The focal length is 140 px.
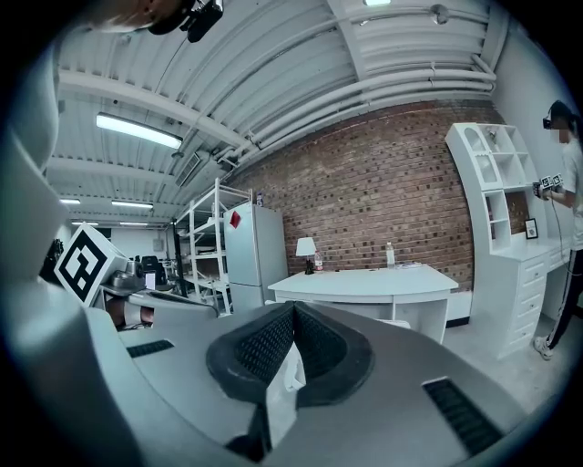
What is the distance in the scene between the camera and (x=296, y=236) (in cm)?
176.1

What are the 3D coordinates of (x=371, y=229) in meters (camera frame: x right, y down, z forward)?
(0.790, -0.045, 1.295)

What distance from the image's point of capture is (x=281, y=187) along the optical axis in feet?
6.239

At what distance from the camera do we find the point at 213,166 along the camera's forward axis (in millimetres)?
2185

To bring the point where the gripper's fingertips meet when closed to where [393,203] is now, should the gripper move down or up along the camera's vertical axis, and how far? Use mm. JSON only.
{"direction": "up", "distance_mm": 352}

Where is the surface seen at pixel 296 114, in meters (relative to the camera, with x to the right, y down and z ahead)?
(0.033, -1.410, 1.326)

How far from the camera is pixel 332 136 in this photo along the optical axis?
4.990 ft

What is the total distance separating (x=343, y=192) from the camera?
57.00 inches

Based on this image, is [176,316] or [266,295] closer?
[176,316]

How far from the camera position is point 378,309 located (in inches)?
39.08

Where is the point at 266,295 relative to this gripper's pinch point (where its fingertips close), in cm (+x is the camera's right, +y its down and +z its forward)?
(-27.2, 57.3, 121.9)

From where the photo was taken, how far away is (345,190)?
1.437m

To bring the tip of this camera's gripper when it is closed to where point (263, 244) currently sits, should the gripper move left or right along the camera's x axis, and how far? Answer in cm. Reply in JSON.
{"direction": "left", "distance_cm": 30.5}

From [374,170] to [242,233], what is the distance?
155.5 cm

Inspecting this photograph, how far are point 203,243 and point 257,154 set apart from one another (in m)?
2.121

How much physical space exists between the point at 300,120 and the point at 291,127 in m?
0.136

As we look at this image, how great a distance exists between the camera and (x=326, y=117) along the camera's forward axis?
1.405 metres

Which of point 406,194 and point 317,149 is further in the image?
point 317,149

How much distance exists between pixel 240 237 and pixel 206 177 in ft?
6.709

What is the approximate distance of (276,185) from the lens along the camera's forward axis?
76.59 inches

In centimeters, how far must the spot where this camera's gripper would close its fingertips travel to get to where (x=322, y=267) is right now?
120.9

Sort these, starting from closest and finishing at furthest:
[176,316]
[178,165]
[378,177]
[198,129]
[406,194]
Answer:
[176,316]
[406,194]
[378,177]
[198,129]
[178,165]

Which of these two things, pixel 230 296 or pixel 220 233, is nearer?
pixel 230 296

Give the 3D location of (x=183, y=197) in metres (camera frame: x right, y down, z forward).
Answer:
(-3.236, -1.069, 3.343)

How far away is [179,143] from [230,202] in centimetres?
114.6

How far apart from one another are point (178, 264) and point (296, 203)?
8.309ft

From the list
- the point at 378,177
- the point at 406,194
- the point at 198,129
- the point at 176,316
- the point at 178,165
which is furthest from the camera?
the point at 178,165
